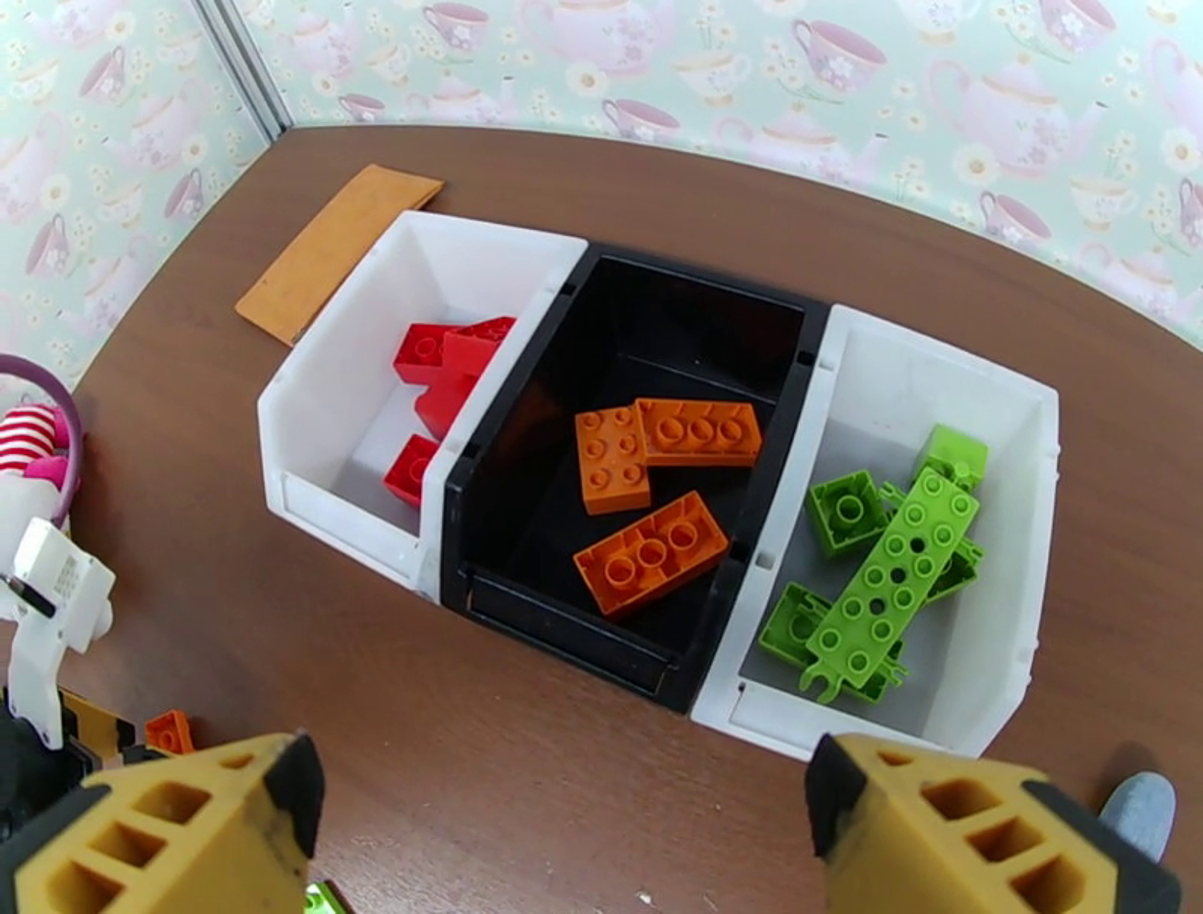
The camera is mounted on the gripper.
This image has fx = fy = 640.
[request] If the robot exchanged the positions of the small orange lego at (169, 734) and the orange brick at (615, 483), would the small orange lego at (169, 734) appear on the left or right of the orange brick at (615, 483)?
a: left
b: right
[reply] b: right
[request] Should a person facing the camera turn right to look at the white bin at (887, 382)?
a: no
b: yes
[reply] a: no
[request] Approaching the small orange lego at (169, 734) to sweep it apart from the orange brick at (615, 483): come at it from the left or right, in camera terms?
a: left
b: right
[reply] b: right
